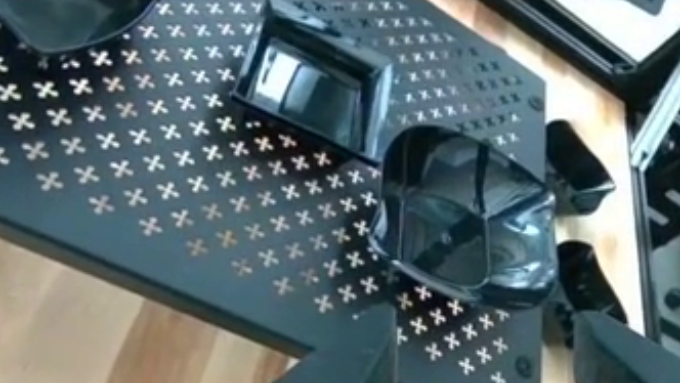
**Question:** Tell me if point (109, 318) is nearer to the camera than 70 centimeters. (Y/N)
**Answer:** Y

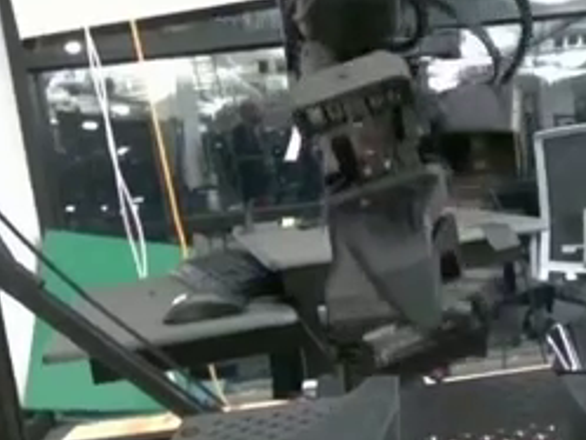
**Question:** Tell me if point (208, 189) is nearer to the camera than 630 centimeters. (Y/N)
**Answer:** Y

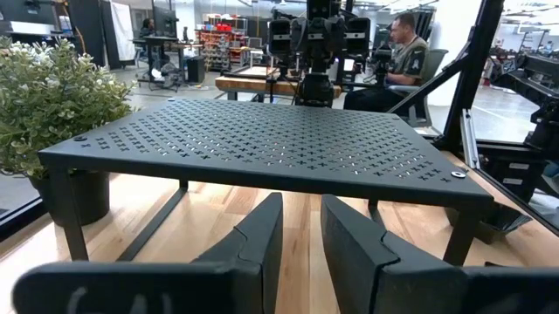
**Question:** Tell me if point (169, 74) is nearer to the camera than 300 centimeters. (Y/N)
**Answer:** N

